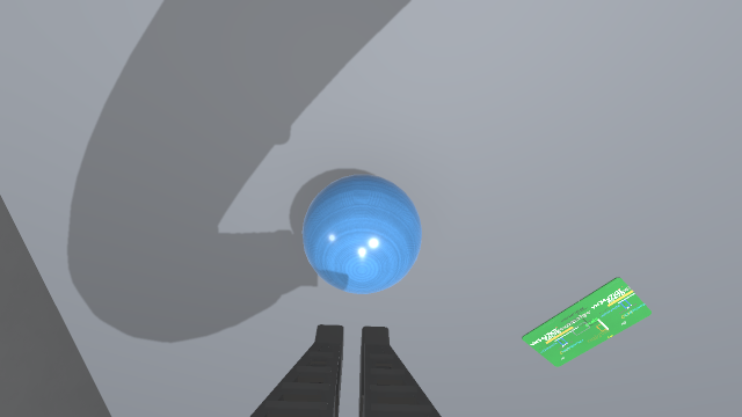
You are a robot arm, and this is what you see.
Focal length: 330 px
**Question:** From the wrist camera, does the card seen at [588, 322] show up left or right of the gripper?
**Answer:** right

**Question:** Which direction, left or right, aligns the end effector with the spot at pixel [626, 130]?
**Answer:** right

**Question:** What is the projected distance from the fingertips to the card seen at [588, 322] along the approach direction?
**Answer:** 4.2 inches

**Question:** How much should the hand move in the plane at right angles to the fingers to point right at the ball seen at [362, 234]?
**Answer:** 0.1 inches right / 0.7 inches up

